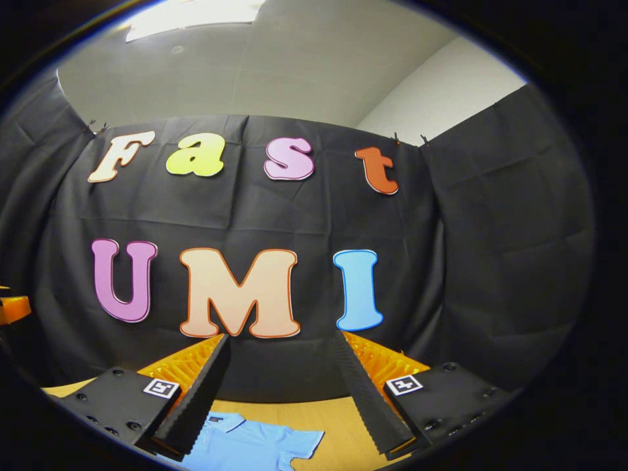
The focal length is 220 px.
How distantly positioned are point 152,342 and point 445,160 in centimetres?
154.8

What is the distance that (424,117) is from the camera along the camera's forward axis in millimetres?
1397

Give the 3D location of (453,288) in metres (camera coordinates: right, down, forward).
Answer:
(0.585, 0.237, 0.697)

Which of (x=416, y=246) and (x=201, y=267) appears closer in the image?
(x=201, y=267)

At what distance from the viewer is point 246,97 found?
177.9 cm

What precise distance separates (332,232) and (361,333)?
0.39 meters

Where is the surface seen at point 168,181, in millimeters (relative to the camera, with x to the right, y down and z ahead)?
(-512, -228, 596)

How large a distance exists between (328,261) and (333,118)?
98.31 inches

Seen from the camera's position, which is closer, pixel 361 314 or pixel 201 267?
pixel 201 267

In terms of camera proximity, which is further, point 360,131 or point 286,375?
point 360,131

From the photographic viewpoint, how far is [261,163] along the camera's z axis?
29.75 inches

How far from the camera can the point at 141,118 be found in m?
1.49

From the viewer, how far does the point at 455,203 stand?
0.81 meters

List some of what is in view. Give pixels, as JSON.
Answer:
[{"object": "shirt", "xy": [252, 445]}, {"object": "table", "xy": [336, 419]}]

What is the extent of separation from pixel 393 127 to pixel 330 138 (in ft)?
4.56

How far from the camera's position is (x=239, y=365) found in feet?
1.60

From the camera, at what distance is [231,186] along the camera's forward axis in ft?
2.21

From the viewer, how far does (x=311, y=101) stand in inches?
79.04
